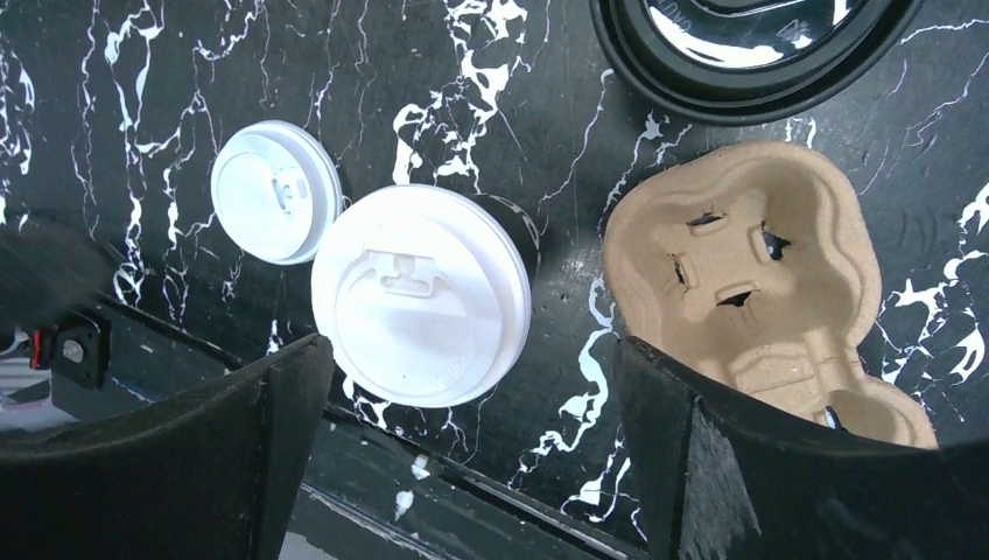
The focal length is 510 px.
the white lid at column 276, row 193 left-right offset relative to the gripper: left: 125 millimetres
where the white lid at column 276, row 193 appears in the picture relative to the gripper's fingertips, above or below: above
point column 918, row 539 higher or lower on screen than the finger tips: lower
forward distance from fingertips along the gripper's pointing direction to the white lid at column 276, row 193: 163 millimetres
